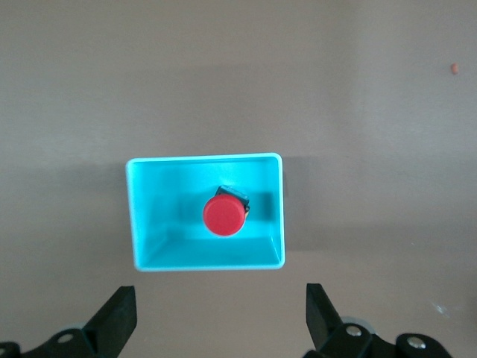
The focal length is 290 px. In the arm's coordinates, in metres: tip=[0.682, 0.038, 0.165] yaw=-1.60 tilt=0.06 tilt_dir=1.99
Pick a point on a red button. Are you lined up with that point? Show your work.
Red button: at (223, 215)
Going straight down, the gripper lands at: (236, 235)
Gap right in the image ≈ -0.012 m
Gap up in the image ≈ 0.020 m
Image right, in the arm's axes = (cos(yaw), sin(yaw)) = (cos(-1.60), sin(-1.60)) = (-0.029, -1.000)
Image up, in the arm's axes = (-sin(yaw), cos(yaw)) = (1.000, -0.029)
Move = gap right * image right + gap up * image up = -0.012 * (-0.029, -1.000) + 0.020 * (1.000, -0.029) = (0.020, 0.011) m
New position = tip + move = (0.682, 0.038) + (0.020, 0.011) = (0.702, 0.049) m
Length of the move = sqrt(0.020^2 + 0.011^2) = 0.023 m
Lined up (within 0.02 m)? 0.023 >= 0.02, so no
